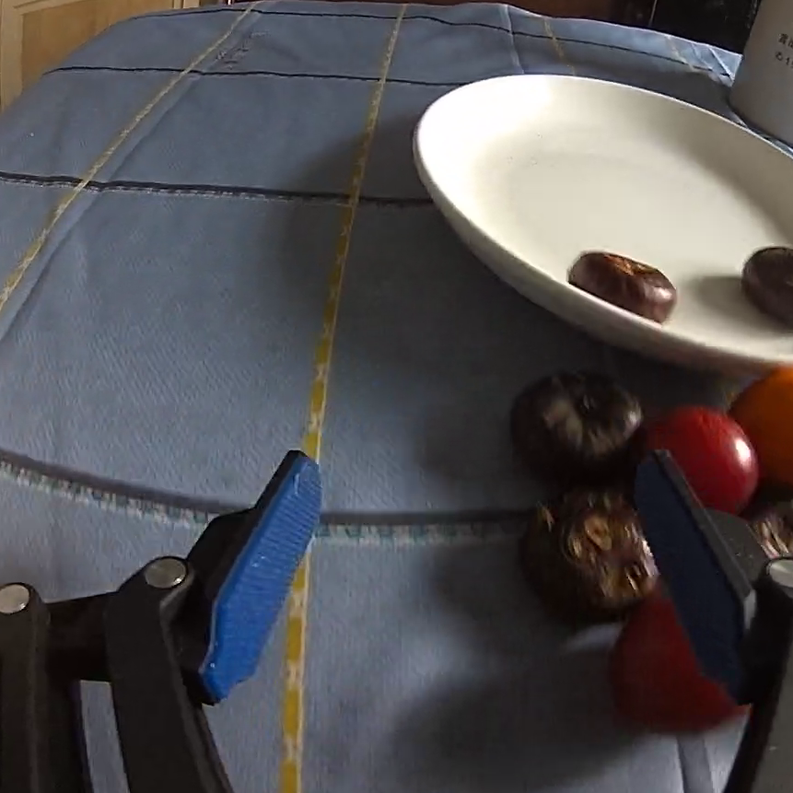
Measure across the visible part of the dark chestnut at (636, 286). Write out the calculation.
Physical size: about 3.9 cm
Edges: (575, 260), (674, 303)
Size in pixels = sqrt((674 - 575)^2 + (303 - 260)^2) = 108 px
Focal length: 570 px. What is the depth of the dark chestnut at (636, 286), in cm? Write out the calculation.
Depth = focal length * physical size / size in pixels = 570 * 3.9 / 108 = 20.6 cm
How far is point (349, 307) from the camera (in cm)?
21.9
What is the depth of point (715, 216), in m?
0.30
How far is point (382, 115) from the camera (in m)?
0.34
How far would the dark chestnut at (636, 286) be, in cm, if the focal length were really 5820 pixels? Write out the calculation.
Depth = focal length * physical size / size in pixels = 5820 * 3.9 / 108 = 210.2 cm
